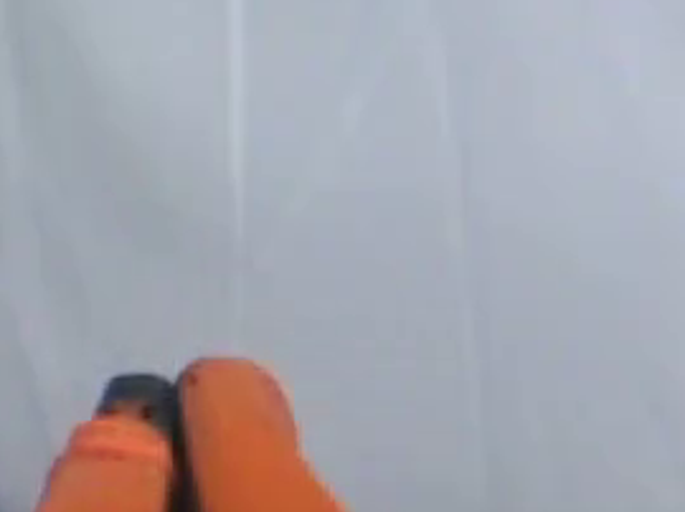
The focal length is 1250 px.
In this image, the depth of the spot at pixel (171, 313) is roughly 80.9 centimetres.
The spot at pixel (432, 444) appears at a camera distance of 78.5 centimetres.
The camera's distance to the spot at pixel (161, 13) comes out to 74.3 centimetres.
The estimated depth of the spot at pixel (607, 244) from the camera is 71.6 centimetres.
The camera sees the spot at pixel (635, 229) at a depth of 70.8 centimetres.
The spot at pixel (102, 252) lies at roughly 80.8 centimetres from the camera.
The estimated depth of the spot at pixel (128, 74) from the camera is 76.2 centimetres.
